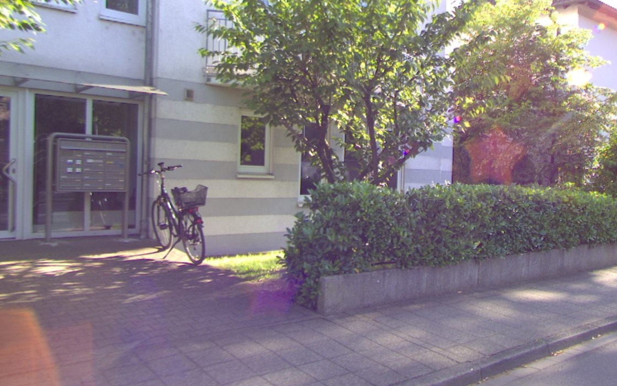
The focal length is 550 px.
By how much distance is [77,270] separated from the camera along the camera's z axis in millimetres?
6409

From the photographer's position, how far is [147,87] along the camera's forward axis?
8332 millimetres

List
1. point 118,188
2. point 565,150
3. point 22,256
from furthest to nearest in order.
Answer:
point 565,150
point 118,188
point 22,256

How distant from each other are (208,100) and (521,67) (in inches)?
461

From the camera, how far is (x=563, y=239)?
805 centimetres

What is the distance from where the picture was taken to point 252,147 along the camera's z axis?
39.3 ft

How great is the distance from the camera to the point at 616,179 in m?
13.9

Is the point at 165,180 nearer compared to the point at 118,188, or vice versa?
the point at 165,180

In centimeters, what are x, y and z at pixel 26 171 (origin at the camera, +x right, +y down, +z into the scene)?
(-463, -35, 939)

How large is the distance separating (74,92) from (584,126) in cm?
1342

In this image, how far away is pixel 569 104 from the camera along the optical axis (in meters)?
15.6

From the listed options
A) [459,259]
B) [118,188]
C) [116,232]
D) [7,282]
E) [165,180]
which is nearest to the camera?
[7,282]

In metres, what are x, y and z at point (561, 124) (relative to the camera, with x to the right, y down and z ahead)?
(7.38, -1.93, 15.46)

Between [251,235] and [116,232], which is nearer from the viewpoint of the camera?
[116,232]

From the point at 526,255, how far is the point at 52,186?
671 centimetres

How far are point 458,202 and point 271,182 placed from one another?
4.29 metres

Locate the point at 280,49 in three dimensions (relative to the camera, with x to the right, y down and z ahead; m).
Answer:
(-0.29, -1.44, 5.72)

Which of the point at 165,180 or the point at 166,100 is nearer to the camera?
the point at 165,180

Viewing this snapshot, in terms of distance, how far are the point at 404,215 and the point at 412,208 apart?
0.46 meters

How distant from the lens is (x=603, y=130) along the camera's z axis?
15637 millimetres

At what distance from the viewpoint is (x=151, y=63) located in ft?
28.7

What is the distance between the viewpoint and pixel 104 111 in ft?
36.6

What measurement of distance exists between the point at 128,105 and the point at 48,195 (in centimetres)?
195
